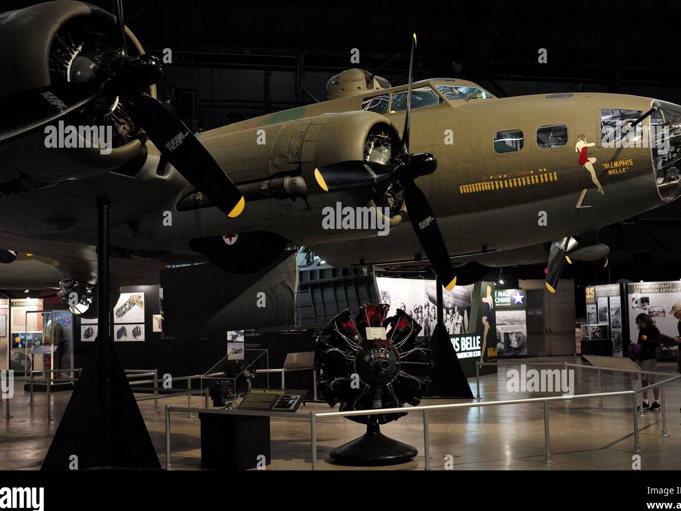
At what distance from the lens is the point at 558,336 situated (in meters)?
33.7

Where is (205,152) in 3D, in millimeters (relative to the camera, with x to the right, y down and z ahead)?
(-1621, -1240, 8151)

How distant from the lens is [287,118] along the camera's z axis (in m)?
12.0

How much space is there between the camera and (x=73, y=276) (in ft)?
50.5

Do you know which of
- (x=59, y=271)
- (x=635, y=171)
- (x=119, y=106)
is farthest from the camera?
(x=59, y=271)

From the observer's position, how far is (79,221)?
1063 cm

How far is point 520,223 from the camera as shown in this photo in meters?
10.9

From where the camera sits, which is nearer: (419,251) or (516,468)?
(516,468)

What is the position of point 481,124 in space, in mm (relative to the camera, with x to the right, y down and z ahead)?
(2206, -2048, 10533)

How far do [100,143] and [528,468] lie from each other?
637cm

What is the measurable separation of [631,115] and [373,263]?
5.17 meters

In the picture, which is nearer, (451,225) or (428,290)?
(451,225)

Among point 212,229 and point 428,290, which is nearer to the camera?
point 212,229

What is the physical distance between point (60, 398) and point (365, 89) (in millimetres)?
12607

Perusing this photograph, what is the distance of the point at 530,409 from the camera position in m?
14.3

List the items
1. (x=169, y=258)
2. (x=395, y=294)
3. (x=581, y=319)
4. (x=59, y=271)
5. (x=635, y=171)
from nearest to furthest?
(x=635, y=171), (x=169, y=258), (x=59, y=271), (x=395, y=294), (x=581, y=319)

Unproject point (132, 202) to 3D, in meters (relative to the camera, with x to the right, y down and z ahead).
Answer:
(-3.02, -0.77, 9.89)

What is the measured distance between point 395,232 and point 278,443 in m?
4.00

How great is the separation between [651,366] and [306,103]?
63.8 feet

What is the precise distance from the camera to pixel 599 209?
10.4 m

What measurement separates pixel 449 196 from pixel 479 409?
552cm

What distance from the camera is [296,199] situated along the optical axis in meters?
9.41

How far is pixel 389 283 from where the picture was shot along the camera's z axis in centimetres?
2134
